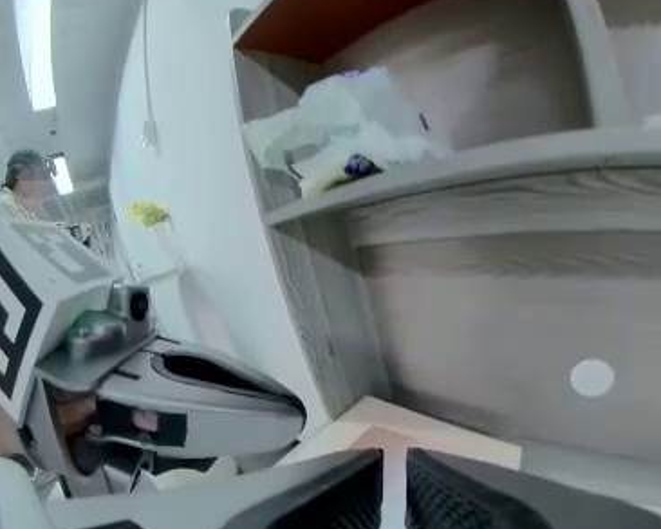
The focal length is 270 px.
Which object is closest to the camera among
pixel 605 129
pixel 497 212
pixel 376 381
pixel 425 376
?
pixel 605 129

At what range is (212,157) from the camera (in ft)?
2.329

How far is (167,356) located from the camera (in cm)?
15.4

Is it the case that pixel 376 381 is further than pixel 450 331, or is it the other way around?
pixel 376 381

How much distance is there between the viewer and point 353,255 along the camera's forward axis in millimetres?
396

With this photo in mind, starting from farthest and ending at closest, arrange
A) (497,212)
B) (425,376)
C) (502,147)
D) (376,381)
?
(376,381) > (425,376) > (497,212) > (502,147)

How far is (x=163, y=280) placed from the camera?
1.285 m

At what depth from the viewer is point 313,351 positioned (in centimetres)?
34.1

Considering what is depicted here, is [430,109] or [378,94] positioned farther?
[430,109]

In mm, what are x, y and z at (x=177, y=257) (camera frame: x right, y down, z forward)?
(-672, -48, 1196)

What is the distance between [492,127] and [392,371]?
0.374 metres

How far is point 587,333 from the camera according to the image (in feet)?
0.628

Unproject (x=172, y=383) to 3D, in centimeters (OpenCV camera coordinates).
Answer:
(-8.4, 5.6, 12.8)

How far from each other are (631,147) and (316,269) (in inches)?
12.78

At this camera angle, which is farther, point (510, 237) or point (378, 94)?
point (510, 237)

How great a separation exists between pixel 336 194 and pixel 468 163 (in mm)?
111

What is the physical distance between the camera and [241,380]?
0.161 m

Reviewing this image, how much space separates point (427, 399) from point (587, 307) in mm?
281

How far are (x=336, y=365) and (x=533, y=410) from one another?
0.899 feet

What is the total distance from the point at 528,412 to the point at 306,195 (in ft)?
1.222

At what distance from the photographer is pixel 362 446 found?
0.923ft

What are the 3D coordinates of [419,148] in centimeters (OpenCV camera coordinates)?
(6.6, -9.3, 20.4)

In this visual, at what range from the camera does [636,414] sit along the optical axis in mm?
147
